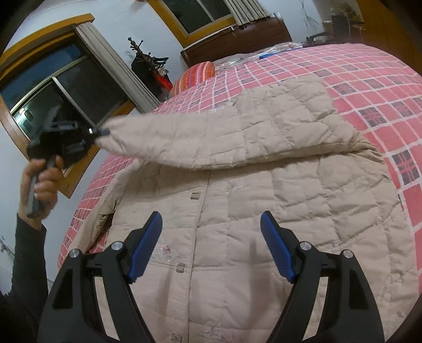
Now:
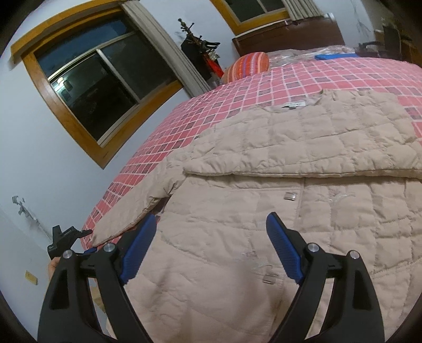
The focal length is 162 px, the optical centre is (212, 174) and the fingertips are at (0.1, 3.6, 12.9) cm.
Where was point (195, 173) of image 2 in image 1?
[129, 188]
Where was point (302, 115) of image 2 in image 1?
[209, 118]
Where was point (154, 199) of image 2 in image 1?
[103, 215]
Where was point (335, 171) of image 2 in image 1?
[226, 162]
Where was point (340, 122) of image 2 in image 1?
[247, 119]
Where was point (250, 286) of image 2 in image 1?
[167, 275]
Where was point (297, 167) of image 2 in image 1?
[193, 163]
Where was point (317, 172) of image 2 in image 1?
[210, 165]
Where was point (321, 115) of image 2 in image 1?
[231, 117]
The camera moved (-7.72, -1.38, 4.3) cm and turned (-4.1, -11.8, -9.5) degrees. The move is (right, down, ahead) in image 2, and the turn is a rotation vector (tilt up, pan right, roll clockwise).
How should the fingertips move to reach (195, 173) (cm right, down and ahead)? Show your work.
In image 1: (129, 188)
Lens distortion: too large to triangulate
Estimated depth ≈ 29.3 cm
Right of the camera = (x - centre x) * depth / focal length = (195 - 212) * 29.3 / 162 = -3.1 cm
Down from the camera = (y - centre y) * depth / focal length = (173 - 174) * 29.3 / 162 = -0.2 cm
Offset = (right, down, depth) - fingertips = (-3.1, -0.2, 29.3) - (0.1, 3.6, 12.9) = (-3.2, -3.8, 16.4) cm
Between the fingers? no
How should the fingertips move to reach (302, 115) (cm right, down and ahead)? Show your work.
In image 1: (209, 118)
Lens distortion: too large to triangulate
Estimated depth ≈ 23.7 cm
Right of the camera ≈ 15.8 cm
Down from the camera ≈ -10.3 cm
Offset = (right, down, depth) - fingertips = (15.8, -10.3, 23.7) - (0.1, 3.6, 12.9) = (15.7, -13.9, 10.8) cm
Between the fingers? no
